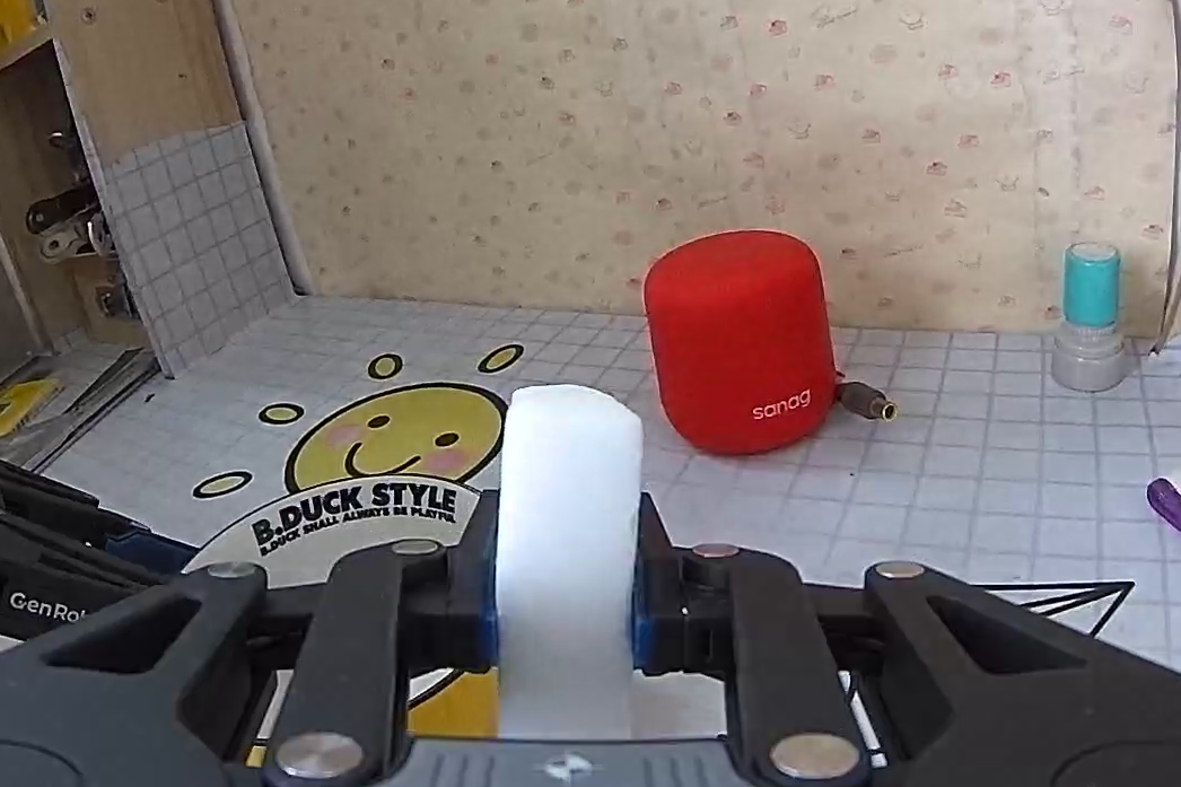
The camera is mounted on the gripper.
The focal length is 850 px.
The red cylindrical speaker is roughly 2.9 inches across.
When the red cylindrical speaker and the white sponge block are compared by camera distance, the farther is the red cylindrical speaker.
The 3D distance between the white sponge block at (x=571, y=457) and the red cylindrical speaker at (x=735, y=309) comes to 9.3 inches.
